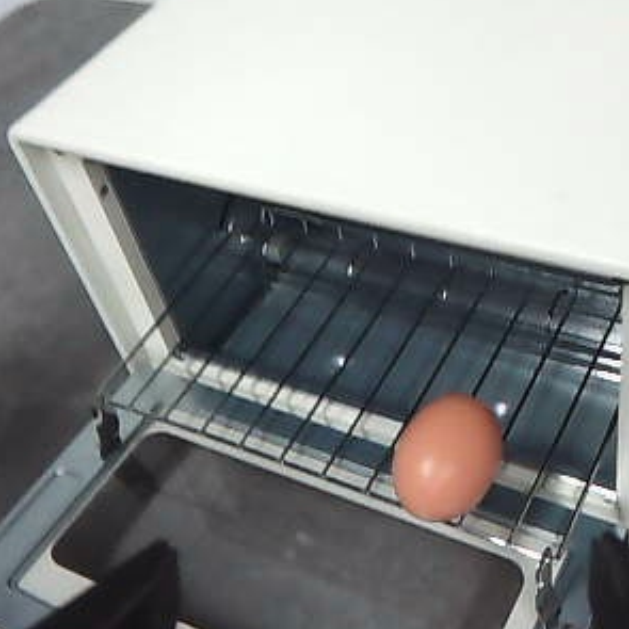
> Which direction, right or left, would a robot push the rack at column 301, row 335 to get it to the egg?
1: right
2: left
1
> With fingers that open to 4.6 inches, is the egg too wide for the gripper to close around it?
1: Yes
2: No
2
> Relative to the photo, should the egg be pushed down or up so it arrives at the rack at column 301, row 335?
1: down
2: up
2
